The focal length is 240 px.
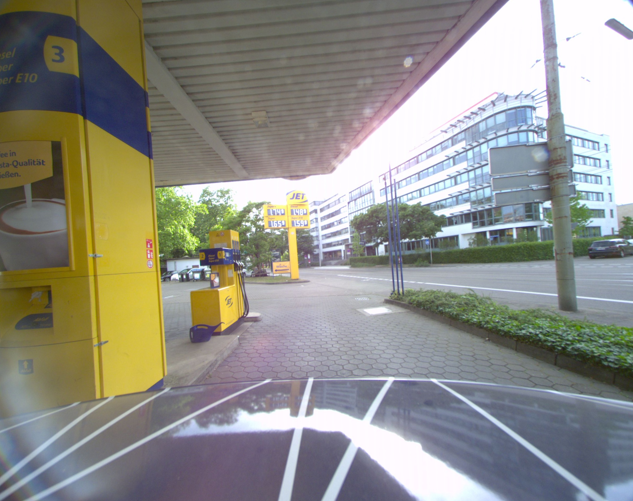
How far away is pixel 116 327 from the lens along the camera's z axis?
2143mm

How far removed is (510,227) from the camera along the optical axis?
105 feet

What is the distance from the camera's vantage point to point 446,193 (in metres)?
39.6

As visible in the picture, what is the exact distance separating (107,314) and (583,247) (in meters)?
37.7

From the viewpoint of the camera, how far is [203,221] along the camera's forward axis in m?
55.9

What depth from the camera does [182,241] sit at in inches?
1382

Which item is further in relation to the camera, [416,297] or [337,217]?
[337,217]

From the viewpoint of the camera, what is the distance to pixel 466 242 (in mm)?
37700

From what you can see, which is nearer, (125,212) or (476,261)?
(125,212)

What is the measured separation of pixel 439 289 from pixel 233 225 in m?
20.8

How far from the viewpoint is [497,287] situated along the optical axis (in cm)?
1167

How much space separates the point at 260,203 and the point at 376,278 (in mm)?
15090

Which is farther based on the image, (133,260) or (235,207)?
(235,207)

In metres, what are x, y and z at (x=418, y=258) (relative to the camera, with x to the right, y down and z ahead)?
(14.98, 1.21, 35.20)

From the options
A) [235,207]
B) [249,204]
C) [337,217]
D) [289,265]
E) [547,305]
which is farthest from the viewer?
[337,217]

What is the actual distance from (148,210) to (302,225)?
18.7 meters

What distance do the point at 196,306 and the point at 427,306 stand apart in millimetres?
5494

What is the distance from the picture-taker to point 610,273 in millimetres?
13237

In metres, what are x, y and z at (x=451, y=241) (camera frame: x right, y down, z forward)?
(24.92, -1.69, 44.78)

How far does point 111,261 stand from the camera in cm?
215

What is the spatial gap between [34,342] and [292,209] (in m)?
19.6

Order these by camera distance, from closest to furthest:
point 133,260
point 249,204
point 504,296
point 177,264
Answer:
1. point 133,260
2. point 504,296
3. point 249,204
4. point 177,264

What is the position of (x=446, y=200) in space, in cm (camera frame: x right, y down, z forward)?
(2129, -817, 3968)
